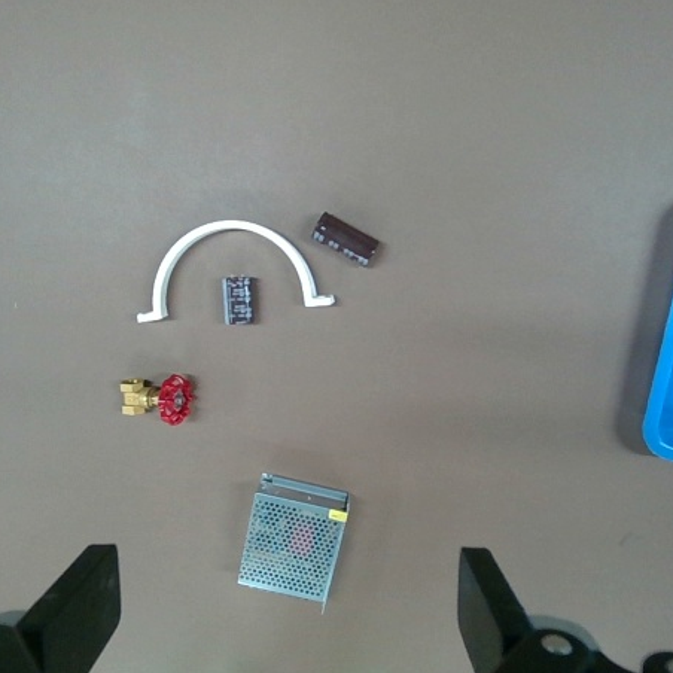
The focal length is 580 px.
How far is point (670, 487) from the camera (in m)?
0.61
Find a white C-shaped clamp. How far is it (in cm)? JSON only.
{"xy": [160, 294], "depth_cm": 58.1}
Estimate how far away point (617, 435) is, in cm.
60.4
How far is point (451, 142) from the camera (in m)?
0.56
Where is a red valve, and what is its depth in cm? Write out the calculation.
Pixel: (176, 395)
Endpoints: (175, 375), (175, 425)
Size in pixels = 425 - 375 = 50 px
True size ~ 5.0 cm
Depth = focal length * true size / size in pixels = 580 * 5.0 / 50 = 58.0 cm
